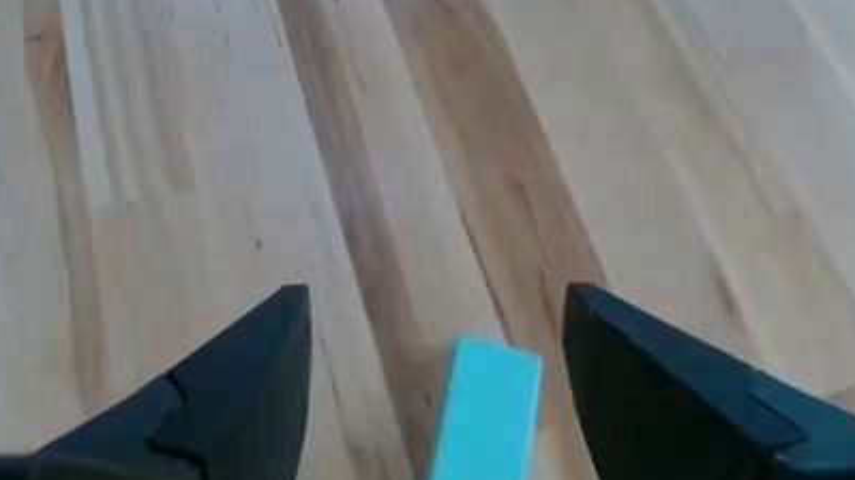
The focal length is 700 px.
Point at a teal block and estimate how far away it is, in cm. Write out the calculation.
Position in the image: (481, 446)
Endpoints: (436, 438), (532, 452)
Span in pixels = √((532 − 436)² + (452 − 438)²) = 97 px
Physical span ≈ 3.0 cm
Distance from the camera = focal length × physical span ÷ span in pixels = 700 × 3.0 ÷ 97 = 21.6 cm
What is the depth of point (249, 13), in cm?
29.2
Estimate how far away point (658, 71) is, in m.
0.292
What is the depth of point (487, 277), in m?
0.252
